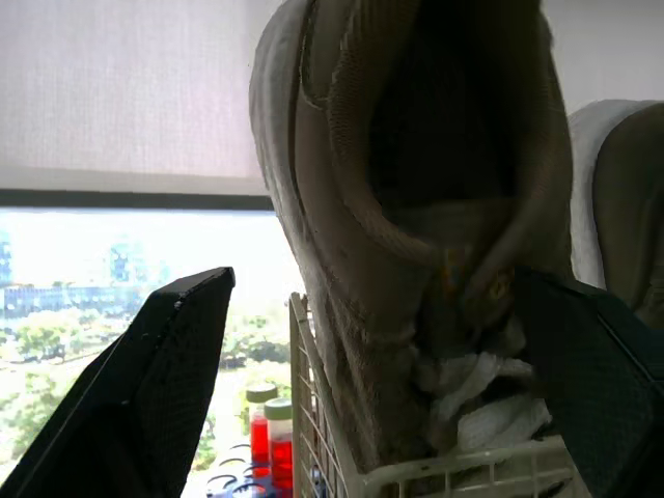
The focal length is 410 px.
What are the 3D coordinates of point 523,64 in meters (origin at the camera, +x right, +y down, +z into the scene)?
(0.041, -0.040, 0.088)

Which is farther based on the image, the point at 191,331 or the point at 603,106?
the point at 603,106

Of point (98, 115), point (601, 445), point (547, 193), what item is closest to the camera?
point (601, 445)

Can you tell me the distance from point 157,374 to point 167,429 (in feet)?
0.04

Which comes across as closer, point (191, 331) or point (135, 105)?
point (191, 331)

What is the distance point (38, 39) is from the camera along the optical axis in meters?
0.62

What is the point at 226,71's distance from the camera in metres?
0.70

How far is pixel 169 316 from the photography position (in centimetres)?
7.1

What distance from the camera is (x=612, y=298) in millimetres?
76

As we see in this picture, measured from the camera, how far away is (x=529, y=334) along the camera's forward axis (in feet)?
0.30

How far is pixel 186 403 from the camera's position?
0.245 feet

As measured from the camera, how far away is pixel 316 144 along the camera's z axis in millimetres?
83

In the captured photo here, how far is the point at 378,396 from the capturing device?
0.10 meters

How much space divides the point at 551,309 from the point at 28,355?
894mm

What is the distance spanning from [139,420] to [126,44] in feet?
2.52

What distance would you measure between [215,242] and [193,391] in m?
0.72

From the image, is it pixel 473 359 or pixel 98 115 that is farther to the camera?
pixel 98 115

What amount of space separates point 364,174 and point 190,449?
0.207 ft

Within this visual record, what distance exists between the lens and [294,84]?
8.4 cm

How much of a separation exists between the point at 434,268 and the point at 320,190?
0.03 m

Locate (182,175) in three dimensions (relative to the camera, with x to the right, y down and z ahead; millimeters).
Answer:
(-259, -124, 694)

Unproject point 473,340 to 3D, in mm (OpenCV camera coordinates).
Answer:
(35, 23, 103)

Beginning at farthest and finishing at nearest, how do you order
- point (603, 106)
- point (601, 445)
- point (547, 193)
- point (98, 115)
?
point (98, 115), point (603, 106), point (547, 193), point (601, 445)
